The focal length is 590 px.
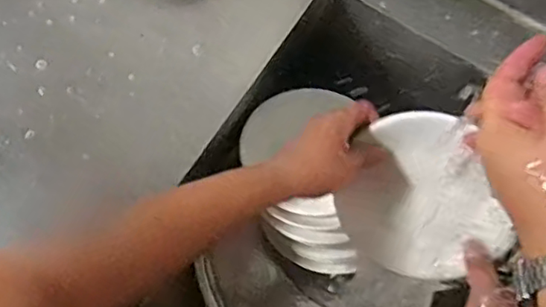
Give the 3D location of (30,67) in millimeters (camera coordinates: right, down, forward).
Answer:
(-226, -79, 521)

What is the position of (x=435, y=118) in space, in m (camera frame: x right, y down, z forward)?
(0.125, -0.028, 0.487)

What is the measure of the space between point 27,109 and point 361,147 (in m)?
0.297

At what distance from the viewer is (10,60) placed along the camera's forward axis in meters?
0.520

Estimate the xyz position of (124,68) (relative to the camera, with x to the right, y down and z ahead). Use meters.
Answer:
(-0.140, -0.080, 0.540)

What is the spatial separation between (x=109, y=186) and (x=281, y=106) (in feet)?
0.731

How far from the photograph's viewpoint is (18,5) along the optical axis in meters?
0.540

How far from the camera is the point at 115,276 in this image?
37.7 cm

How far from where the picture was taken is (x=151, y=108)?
1.748ft

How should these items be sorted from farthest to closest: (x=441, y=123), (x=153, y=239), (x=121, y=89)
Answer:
1. (x=121, y=89)
2. (x=441, y=123)
3. (x=153, y=239)

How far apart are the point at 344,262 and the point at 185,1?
0.294 meters

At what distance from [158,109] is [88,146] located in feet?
0.235

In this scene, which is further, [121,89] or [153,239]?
[121,89]

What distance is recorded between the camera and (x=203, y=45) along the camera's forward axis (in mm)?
556

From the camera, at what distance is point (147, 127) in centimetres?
52.6

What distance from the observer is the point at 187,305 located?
63.0 centimetres

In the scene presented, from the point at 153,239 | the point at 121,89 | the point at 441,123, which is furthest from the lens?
the point at 121,89

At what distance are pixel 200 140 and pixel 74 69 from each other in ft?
0.448

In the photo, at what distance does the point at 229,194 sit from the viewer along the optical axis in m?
0.432

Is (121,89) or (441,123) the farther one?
(121,89)

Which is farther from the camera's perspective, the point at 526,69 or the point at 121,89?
the point at 121,89

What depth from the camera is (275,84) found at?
64.8 cm

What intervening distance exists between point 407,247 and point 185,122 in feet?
0.730
